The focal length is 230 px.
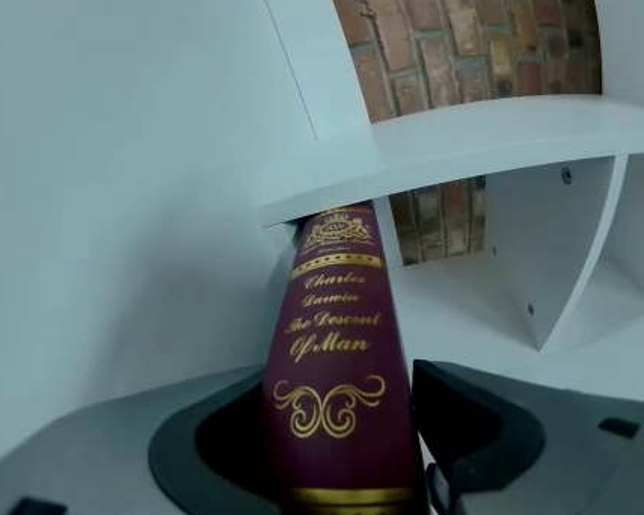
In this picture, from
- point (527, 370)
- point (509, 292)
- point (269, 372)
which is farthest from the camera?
point (509, 292)

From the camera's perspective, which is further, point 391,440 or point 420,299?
point 420,299

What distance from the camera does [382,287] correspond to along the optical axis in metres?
0.093

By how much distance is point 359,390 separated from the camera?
6.1 centimetres

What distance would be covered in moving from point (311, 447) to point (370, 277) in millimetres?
65

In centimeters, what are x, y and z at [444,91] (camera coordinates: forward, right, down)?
(28.9, 19.1, -27.5)

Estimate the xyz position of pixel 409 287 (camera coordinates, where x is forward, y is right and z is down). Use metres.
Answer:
(0.378, 0.153, 0.054)

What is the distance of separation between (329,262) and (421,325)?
0.279m

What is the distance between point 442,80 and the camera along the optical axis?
281 mm

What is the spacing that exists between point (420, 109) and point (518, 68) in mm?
202

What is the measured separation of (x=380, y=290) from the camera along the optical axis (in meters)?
0.092

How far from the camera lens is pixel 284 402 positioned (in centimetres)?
6.4

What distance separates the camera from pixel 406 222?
1.465ft

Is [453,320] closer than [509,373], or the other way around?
[509,373]

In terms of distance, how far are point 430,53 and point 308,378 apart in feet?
1.456

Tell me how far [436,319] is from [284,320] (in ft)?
0.981

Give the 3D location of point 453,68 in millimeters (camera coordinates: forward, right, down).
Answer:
(266, 202, -310)

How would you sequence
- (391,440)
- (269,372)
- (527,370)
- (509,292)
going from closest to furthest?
(391,440) → (269,372) → (527,370) → (509,292)

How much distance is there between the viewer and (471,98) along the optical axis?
0.937ft

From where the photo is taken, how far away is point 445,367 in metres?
0.068

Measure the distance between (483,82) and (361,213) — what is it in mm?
380

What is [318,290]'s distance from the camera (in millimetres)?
91

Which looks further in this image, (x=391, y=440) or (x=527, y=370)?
(x=527, y=370)
